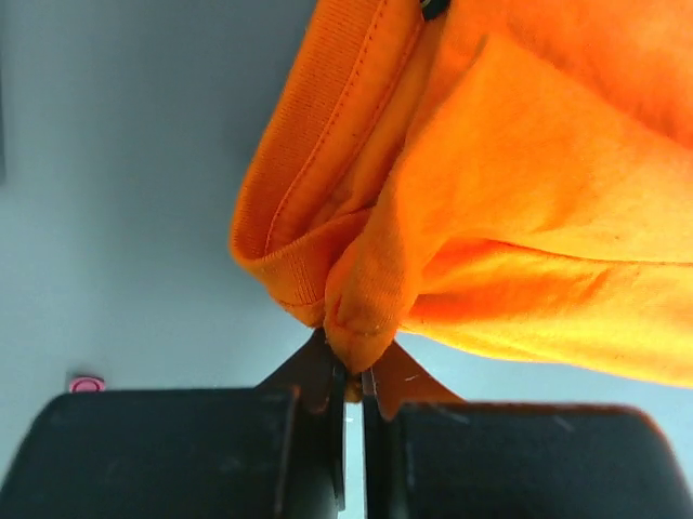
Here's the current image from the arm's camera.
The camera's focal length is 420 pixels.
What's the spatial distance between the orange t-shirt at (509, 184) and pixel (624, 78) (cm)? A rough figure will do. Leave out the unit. 3
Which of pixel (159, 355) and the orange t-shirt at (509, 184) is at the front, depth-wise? orange t-shirt at (509, 184)
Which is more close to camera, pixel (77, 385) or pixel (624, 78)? pixel (624, 78)
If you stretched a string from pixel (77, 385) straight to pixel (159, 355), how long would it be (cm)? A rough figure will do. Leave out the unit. 4
